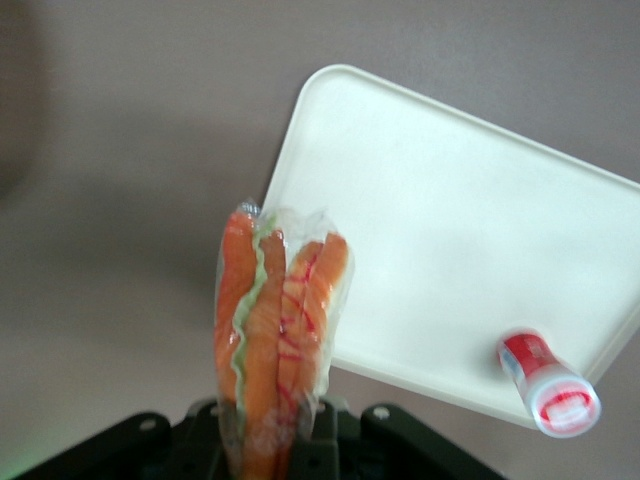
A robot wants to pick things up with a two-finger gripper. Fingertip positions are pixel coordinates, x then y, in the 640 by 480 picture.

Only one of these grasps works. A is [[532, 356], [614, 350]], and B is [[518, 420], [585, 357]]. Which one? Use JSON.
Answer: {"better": "B", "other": "slips"}

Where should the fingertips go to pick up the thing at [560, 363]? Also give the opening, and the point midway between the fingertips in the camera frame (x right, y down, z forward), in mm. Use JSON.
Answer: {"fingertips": [[512, 411], [588, 366]], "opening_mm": 79, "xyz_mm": [213, 136, 362]}

